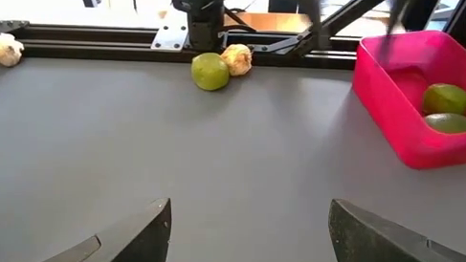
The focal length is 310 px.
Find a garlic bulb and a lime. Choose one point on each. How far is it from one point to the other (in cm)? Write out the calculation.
Garlic bulb: at (236, 57), depth ≈ 43.9 cm
Lime: at (209, 72), depth ≈ 42.6 cm
Gap across the image ≈ 4.6 cm
Depth gap = 43.9 - 42.6 = 1.3 cm
Distance = sqrt(gap across the image^2 + depth gap^2) = sqrt(4.6^2 + 1.3^2) = 4.8 cm
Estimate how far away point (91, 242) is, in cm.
7.1
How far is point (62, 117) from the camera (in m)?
0.41
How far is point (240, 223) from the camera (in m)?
0.31
